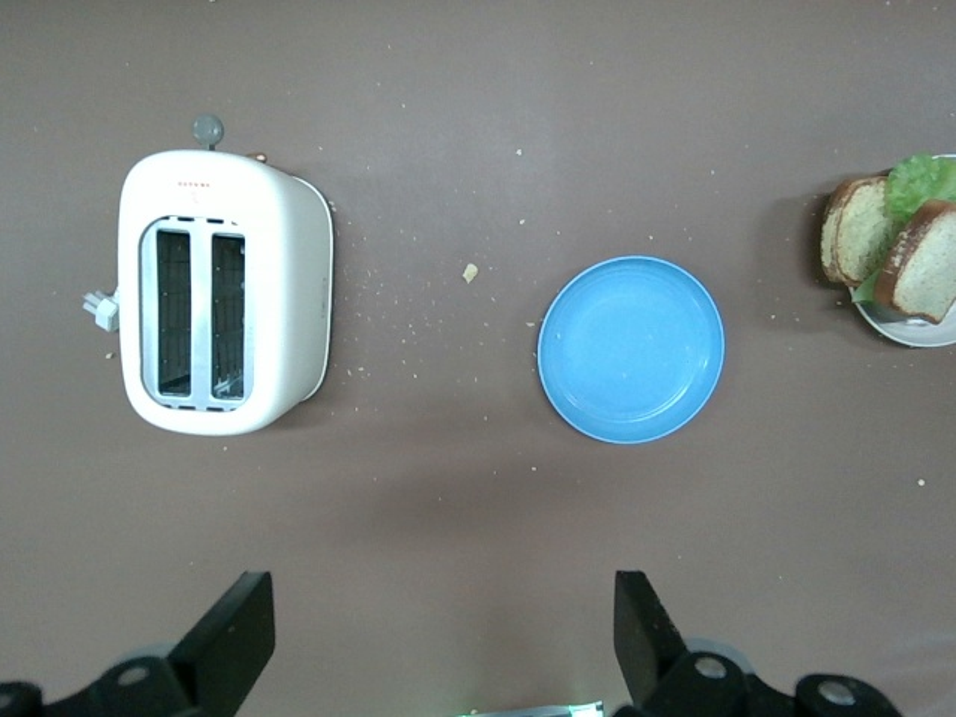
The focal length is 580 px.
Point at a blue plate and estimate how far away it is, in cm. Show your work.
Location: (631, 348)
Endpoints: (537, 350), (725, 350)
Apparent span = 725 - 537 = 188 px
Physical span: about 20.0 cm
Distance from the camera = focal length * physical span / apparent span = 580 * 20.0 / 188 = 61.7 cm
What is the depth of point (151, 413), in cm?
45.0
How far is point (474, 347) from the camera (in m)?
0.618
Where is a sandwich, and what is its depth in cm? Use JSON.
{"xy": [892, 248], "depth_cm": 52.4}
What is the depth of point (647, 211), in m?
0.602
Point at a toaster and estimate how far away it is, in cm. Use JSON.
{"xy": [224, 295], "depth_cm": 46.5}
